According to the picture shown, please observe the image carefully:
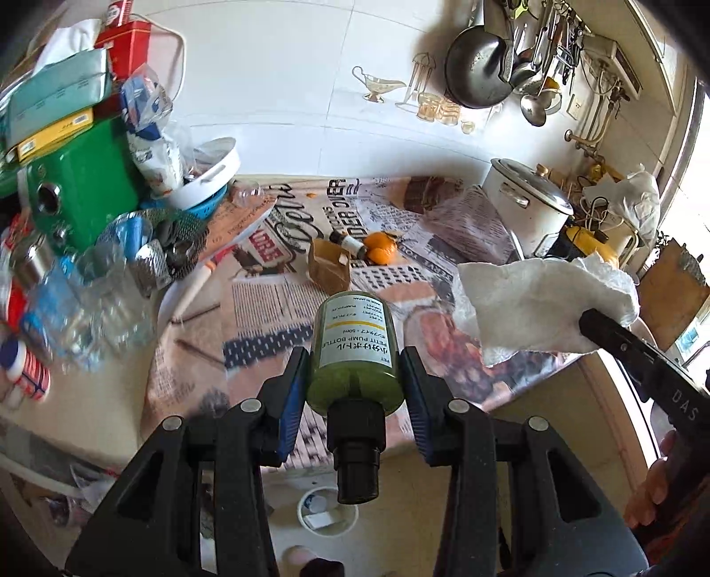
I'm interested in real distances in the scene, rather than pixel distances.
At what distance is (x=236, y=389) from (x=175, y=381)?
7.6 cm

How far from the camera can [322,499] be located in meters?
0.667

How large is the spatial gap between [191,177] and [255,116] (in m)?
0.203

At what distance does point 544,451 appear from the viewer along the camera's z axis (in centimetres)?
4.8

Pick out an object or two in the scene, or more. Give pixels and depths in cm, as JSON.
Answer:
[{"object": "newspaper-print tablecloth", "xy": [399, 213], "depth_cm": 62.5}, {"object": "small green pump bottle", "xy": [352, 351], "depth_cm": 10.1}, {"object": "small dark bottle", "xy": [349, 241], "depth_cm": 47.1}]

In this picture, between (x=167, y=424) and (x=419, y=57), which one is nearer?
(x=167, y=424)

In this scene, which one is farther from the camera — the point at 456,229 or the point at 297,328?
the point at 456,229

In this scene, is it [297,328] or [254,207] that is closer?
[297,328]

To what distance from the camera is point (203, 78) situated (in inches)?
13.94

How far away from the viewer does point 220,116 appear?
42.9 cm

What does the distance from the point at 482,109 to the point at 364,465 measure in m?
0.790

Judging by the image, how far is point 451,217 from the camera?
60.4 centimetres

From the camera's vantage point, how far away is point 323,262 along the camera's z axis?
395 mm

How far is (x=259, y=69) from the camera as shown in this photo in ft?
1.260

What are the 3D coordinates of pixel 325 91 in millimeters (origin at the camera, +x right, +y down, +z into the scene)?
(-59, -403, 460)

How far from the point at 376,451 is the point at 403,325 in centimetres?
32.3

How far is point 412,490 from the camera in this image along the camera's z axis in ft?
2.621

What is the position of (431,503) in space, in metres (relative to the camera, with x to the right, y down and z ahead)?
(0.298, 0.839, 0.766)
